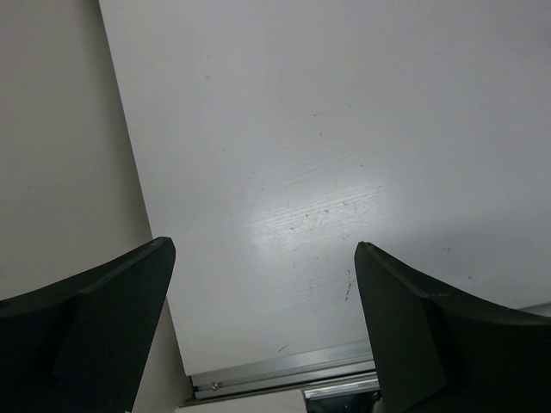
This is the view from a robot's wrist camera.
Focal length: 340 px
(1) What's the range from the camera to the surface at (40, 386)? No need to be exact. Tell me briefly.
Solution: 70 mm, roughly.
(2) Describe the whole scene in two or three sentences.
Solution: A camera looks down at a mostly bare, whitish surface with small scratches and dark marks, and a soft patch of light reflecting near its middle. Two dark gripper fingers reach in from the lower left and lower right. A plain pale area lies along the left side, and silvery metal strips run along the bottom edge.
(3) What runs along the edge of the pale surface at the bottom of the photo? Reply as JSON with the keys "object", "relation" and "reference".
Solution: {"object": "metal rail", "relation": "next to", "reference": "pale flat surface"}
(4) In this photo, does the surface at (142, 75) lie less than 1100 mm from the point the shot was taken from?
Solution: yes
(5) The surface at (55, 204) vs the surface at (211, 375): is the first one farther from the camera?
Solution: no
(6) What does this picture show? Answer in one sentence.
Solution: It shows a scuffed, pale, flat surface seen from above between two dark gripper fingers, with metal railing along its lower edge.
(7) 900 mm — is the metal rail near (284, 370) closer than that to the camera?
Solution: yes
